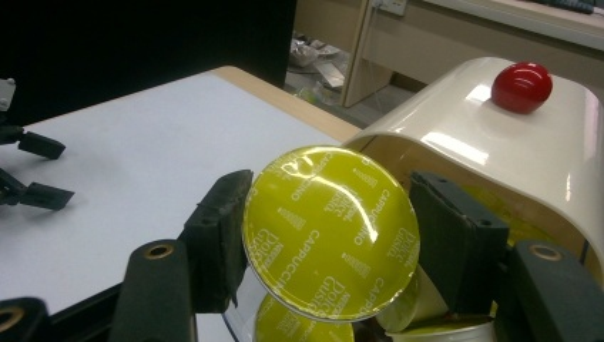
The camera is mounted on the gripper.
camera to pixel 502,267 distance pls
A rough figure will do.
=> Somewhere near 7 centimeters.
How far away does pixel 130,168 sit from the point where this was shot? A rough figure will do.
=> Maybe 39 centimeters.
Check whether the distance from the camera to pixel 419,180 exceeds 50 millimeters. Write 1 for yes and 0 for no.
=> 1
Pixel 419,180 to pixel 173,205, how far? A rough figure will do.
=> It comes to 32 centimeters.
